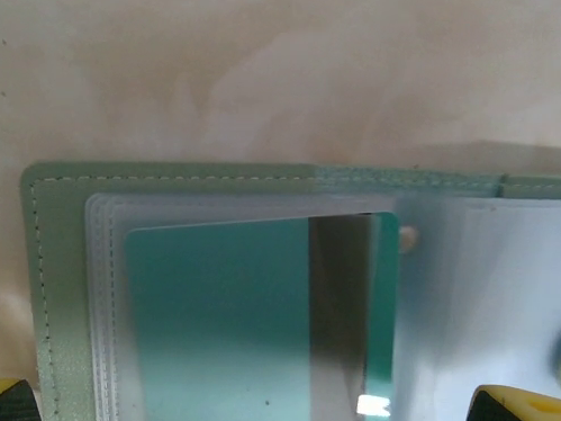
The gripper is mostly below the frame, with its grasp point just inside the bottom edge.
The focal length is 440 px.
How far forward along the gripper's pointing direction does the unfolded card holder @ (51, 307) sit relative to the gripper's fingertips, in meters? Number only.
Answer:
0.010
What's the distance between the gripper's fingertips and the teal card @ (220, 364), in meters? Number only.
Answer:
0.011
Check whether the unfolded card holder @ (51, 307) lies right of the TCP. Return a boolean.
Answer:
False
